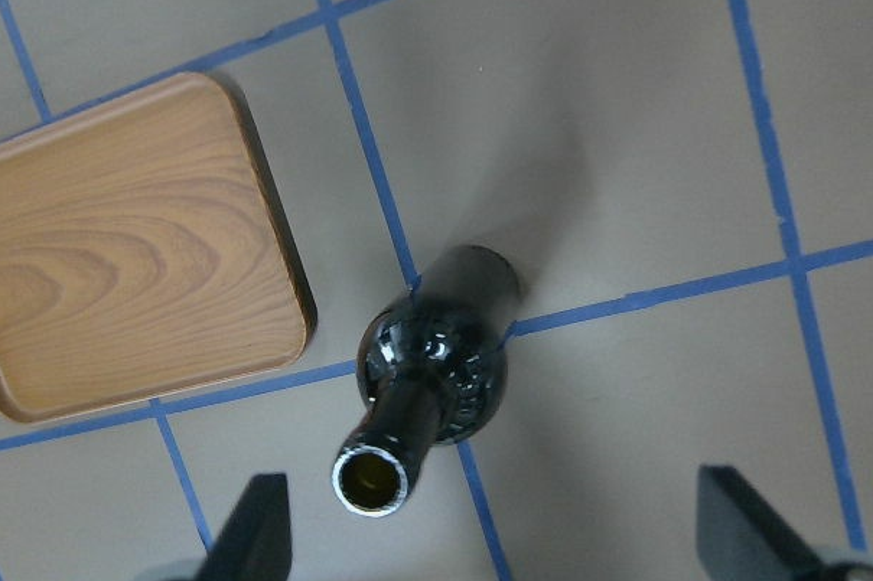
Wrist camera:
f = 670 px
[request] Does the extended centerline of the gripper come within 40 millimetres of the bottle @ x=430, y=364?
[A] Yes
[B] No
[reply] A
[request] how far do I still have to push forward to be even with the bottle @ x=430, y=364
[A] 68 millimetres
[B] 34 millimetres
[C] 135 millimetres
[reply] C
